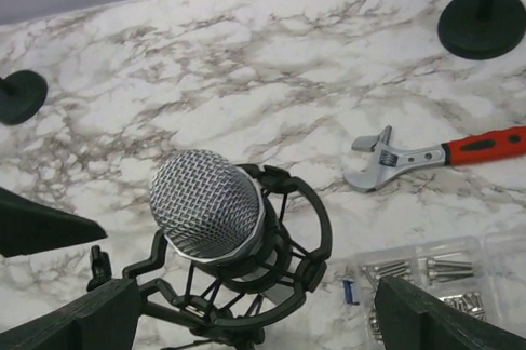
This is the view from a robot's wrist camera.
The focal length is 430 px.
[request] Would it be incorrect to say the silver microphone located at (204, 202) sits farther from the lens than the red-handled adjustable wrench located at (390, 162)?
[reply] yes
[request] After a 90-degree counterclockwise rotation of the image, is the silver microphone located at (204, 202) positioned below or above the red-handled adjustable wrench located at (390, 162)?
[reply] below
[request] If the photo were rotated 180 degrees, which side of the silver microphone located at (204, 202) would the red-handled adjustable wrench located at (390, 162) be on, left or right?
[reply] left
